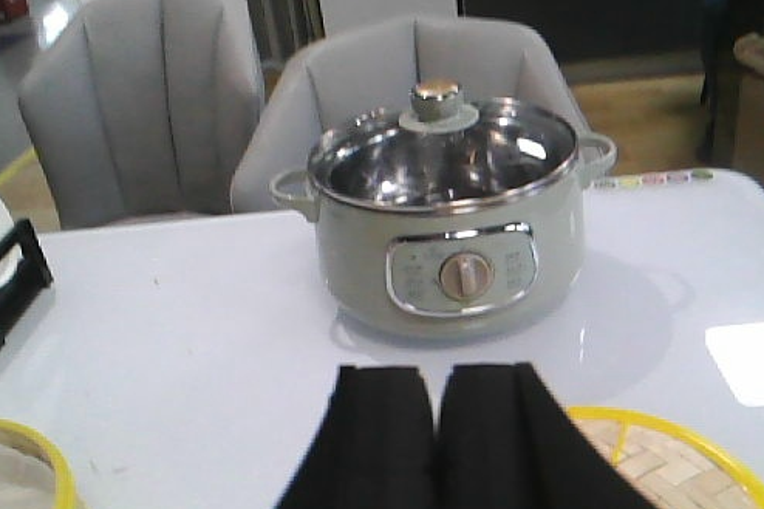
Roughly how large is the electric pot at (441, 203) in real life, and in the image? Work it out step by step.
Actual size: about 25.0 cm
Edge pixels: (306, 168), (581, 257)
Size in the image = sqrt((581 - 306)^2 + (257 - 168)^2) = 289 px
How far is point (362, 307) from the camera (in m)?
0.639
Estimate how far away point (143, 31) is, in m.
1.467
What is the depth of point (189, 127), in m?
1.494
